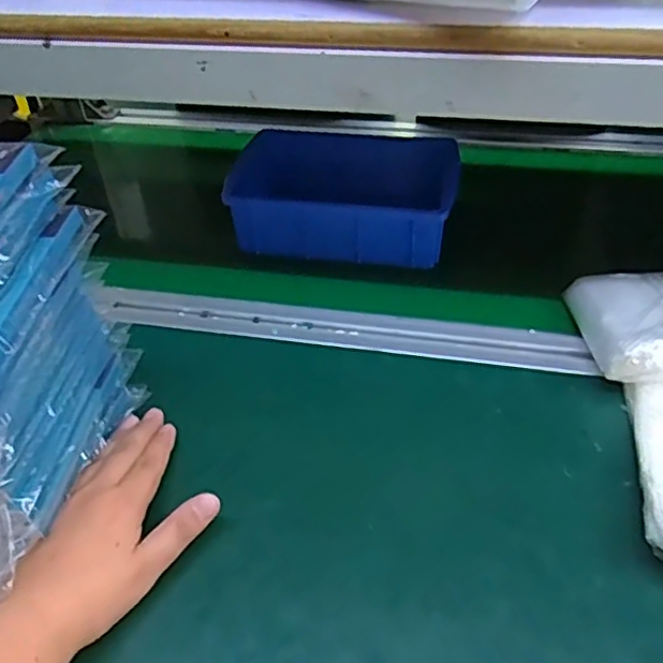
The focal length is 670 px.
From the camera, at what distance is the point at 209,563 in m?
0.397

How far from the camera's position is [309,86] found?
43.0 cm

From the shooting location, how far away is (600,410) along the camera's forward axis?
0.468 m

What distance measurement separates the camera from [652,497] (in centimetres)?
39.1

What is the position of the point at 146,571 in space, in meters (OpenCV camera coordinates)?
(-0.104, 0.134, 0.376)

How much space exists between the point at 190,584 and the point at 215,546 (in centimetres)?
2.5

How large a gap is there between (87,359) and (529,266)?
1.797 ft

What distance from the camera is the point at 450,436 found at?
0.459 m

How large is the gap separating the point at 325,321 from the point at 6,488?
279 mm

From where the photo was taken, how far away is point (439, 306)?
0.574 metres

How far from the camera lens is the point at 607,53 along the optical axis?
37.5cm

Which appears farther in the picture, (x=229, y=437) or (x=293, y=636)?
(x=229, y=437)

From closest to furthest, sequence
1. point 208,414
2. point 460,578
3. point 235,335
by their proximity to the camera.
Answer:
point 460,578, point 208,414, point 235,335

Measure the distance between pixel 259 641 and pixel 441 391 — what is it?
0.211 meters

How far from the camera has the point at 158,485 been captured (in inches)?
16.59

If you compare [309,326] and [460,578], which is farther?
[309,326]

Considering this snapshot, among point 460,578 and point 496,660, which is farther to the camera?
point 460,578

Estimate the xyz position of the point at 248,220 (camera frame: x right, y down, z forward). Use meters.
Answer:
(-0.074, -0.098, 0.595)

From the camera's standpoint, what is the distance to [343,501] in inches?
16.65

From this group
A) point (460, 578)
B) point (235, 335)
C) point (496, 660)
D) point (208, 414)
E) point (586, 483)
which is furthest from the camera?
point (235, 335)

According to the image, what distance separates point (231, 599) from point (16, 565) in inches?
4.54

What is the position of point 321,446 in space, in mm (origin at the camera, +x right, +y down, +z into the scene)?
(-7, 78, 454)

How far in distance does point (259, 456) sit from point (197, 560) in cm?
7.8
